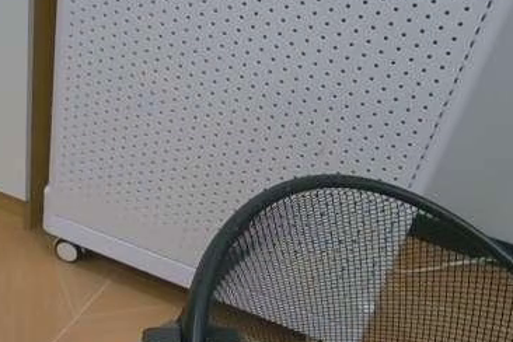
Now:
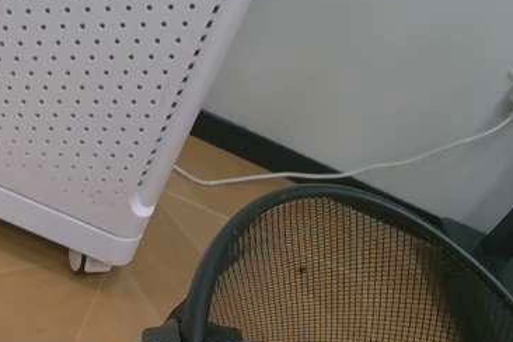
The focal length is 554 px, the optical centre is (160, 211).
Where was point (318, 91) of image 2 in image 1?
[509, 184]
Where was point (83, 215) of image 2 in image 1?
[321, 312]
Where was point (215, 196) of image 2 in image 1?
[418, 284]
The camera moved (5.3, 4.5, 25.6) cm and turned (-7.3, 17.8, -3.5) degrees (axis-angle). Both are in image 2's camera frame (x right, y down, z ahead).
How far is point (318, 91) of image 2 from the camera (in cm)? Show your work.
In image 1: (509, 184)
Lens distortion: small
With the camera's turn undone = (509, 184) rotated by (7.3, -17.8, 3.5) degrees = (308, 134)
Parallax in y = 134 - 91 = 43 px
Pixels from centre = 134 - 211 = -77 px
Depth = (focal length × move down - pixels from centre × move ahead) / parallax = (554 × 4.5 - (-77) × 25.6) / 43 = (2493 - (-1971.2)) / 43 = 4464.2 / 43 = 103.8 cm
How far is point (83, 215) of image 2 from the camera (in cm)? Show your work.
In image 1: (321, 312)
Lens distortion: small
With the camera's turn undone = (321, 312) rotated by (7.3, -17.8, 3.5) degrees = (139, 241)
Parallax in x = 139 - 83 = 56 px
Pixels from centre = 139 - 160 = -21 px
Depth = (focal length × move right - pixels from centre × move ahead) / parallax = (554 × 5.3 - (-21) × 25.6) / 56 = (2936.2 - (-537.6)) / 56 = 3473.8 / 56 = 62.0 cm
